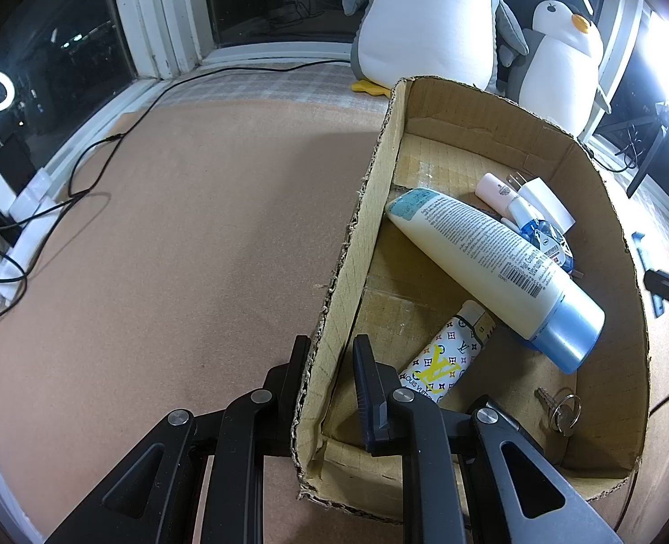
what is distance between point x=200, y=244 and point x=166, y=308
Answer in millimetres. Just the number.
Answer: 48
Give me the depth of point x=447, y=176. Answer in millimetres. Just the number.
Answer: 189
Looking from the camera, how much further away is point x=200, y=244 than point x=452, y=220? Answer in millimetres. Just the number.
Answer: 29
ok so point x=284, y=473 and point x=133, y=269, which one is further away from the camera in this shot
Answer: point x=133, y=269
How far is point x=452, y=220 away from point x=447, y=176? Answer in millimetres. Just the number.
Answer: 73
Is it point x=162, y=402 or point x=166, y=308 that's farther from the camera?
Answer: point x=166, y=308
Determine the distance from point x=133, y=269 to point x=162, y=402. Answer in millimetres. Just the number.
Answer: 95
